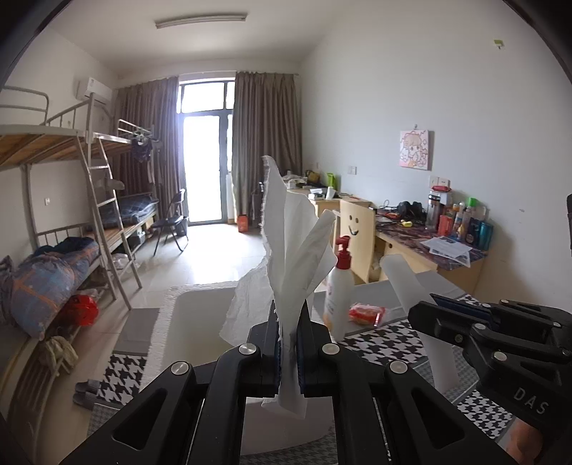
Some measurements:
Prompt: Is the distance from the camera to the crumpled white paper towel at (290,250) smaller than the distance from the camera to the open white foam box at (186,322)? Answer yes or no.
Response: Yes.

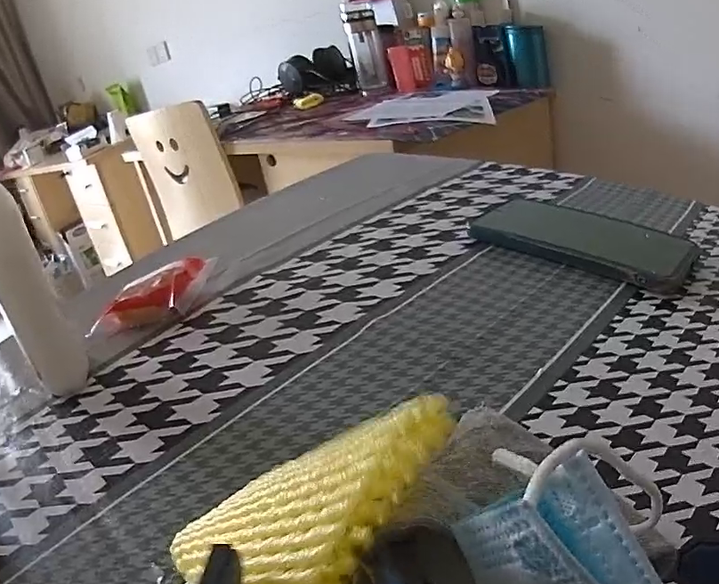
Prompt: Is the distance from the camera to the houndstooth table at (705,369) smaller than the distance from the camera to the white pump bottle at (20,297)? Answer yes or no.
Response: Yes.

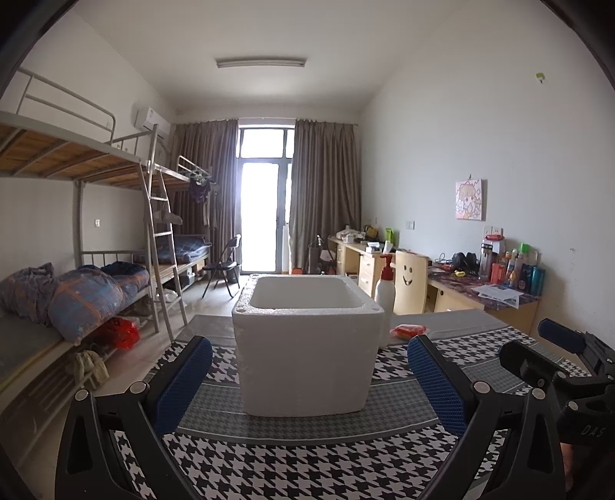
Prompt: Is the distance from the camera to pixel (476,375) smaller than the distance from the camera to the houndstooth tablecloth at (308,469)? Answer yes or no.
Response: No.

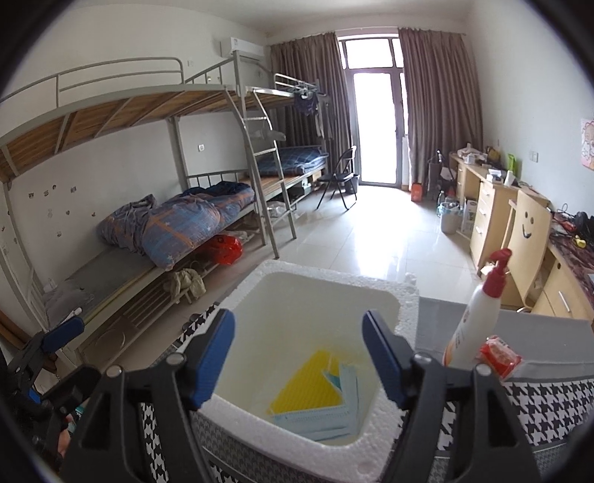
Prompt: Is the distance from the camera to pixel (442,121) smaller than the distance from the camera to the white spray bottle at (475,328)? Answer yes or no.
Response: No.

